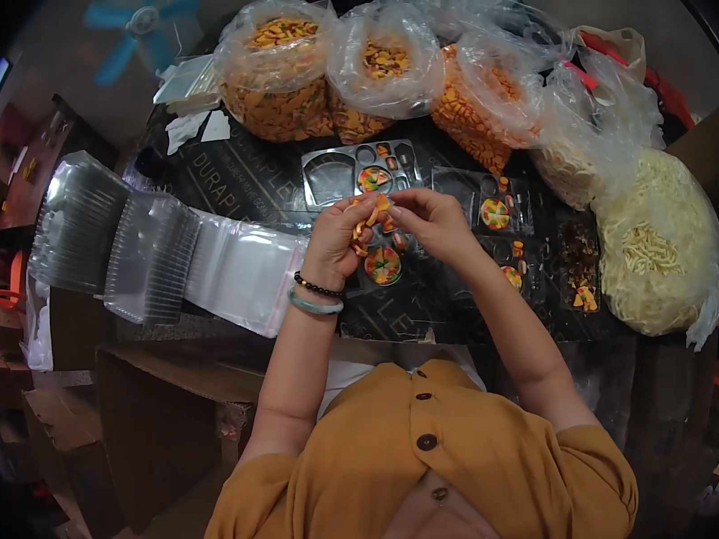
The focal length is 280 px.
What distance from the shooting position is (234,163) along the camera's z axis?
0.474 metres

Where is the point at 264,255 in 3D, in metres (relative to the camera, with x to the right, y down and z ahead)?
(-0.151, -0.022, 0.423)

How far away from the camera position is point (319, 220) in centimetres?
33.5

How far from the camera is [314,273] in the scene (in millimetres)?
312

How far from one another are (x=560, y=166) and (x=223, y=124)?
2.233 feet

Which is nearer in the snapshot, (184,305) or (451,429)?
(451,429)

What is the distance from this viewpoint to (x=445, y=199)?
0.293m

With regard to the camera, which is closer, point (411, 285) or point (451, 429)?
point (451, 429)

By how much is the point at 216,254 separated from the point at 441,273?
0.377 meters

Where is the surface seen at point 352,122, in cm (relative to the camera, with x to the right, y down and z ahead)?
(-1.5, -25.8, 43.9)

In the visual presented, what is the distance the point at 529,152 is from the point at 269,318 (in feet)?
1.891

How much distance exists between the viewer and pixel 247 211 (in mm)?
451

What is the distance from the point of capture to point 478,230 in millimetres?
437

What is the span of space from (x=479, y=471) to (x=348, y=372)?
1.088 feet

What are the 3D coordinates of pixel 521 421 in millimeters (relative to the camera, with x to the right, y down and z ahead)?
(157, 150, 206)

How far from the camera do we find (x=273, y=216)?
444mm

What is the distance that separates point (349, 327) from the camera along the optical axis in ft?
1.360

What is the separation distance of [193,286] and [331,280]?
0.281m

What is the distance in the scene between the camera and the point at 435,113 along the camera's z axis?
0.430 m

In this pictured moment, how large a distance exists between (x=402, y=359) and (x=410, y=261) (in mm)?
199
